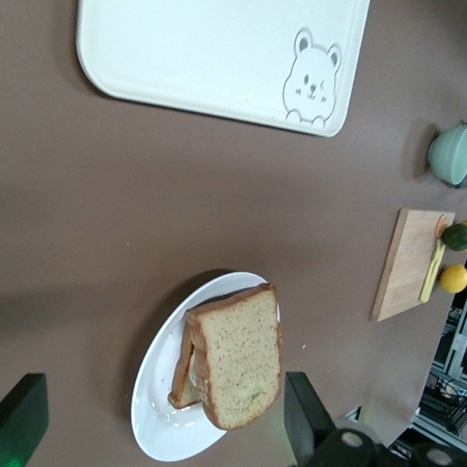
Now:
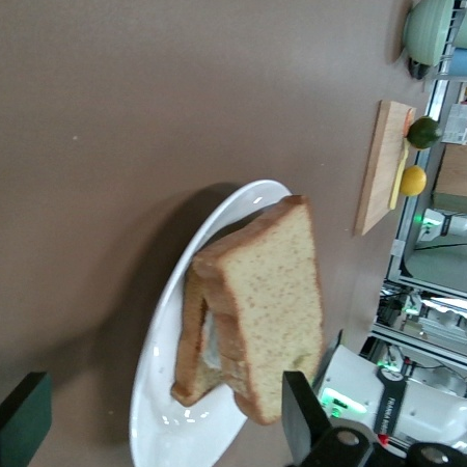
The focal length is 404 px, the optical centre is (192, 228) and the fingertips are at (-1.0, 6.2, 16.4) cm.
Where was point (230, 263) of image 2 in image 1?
[206, 318]
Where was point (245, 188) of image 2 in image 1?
[224, 276]
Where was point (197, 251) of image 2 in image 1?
[189, 309]
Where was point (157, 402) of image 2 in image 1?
[156, 401]
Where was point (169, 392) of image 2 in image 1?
[167, 397]
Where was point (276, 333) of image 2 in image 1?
[235, 370]
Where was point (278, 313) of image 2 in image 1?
[238, 357]
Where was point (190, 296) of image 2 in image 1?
[186, 336]
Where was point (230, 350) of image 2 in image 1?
[201, 372]
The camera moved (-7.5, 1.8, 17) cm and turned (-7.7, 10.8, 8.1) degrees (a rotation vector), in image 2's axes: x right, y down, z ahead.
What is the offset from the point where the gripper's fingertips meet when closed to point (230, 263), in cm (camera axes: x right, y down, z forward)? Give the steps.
Match in image 1: (206, 318)
Lens distortion: small
Without the rotation = (206, 318) rotated by (7.7, -10.8, -8.1) degrees = (139, 265)
Parallax in x = 139 − 230 = -91 px
Pixels from centre = 139 − 192 = -53 px
Depth = (focal length × move right − pixels from centre × move ahead) / parallax = (404 × (-7.5) − (-53) × 17) / (-91) = (-3030 − (-901)) / (-91) = -2129 / (-91) = 23.4 cm
Right of the camera = (x − centre x) × depth / focal length = (230 − 192) × 23.4 / 404 = 2.2 cm
Down from the camera = (y − centre y) × depth / focal length = (263 − 228) × 23.4 / 404 = 2.0 cm
From the fingertips = (right, down, depth) − fingertips = (2.2, 2.0, 23.4) − (-1.0, 6.2, 16.4) = (3.2, -4.2, 7.0) cm
Between the fingers? no
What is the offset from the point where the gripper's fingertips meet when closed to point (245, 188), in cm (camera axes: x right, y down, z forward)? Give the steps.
Match in image 1: (224, 276)
Lens distortion: small
Without the rotation = (224, 276) rotated by (7.7, -10.8, -8.1) degrees = (150, 222)
Parallax in x = 150 − 245 = -95 px
Pixels from centre = 150 − 192 = -42 px
Depth = (focal length × move right − pixels from centre × move ahead) / parallax = (404 × (-7.5) − (-42) × 17) / (-95) = (-3030 − (-714)) / (-95) = -2316 / (-95) = 24.4 cm
Right of the camera = (x − centre x) × depth / focal length = (245 − 192) × 24.4 / 404 = 3.2 cm
Down from the camera = (y − centre y) × depth / focal length = (188 − 228) × 24.4 / 404 = -2.4 cm
From the fingertips = (right, down, depth) − fingertips = (3.2, -2.4, 24.4) − (-1.0, 6.2, 16.4) = (4.2, -8.6, 8.0) cm
Between the fingers? no
